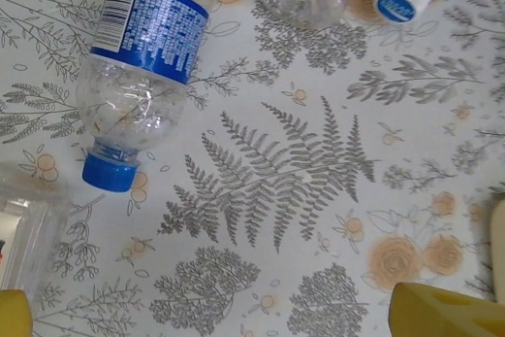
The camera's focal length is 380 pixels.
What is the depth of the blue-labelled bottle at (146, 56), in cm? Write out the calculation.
True size: about 5.2 cm
Opposite edges: (94, 42), (191, 68)
Apparent size = sqrt((191 - 94)^2 + (68 - 42)^2) = 100 px
Distance from the camera = focal length * true size / apparent size = 380 * 5.2 / 100 = 19.8 cm
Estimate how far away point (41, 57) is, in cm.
23.7
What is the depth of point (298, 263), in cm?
26.2
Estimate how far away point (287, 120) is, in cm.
26.0
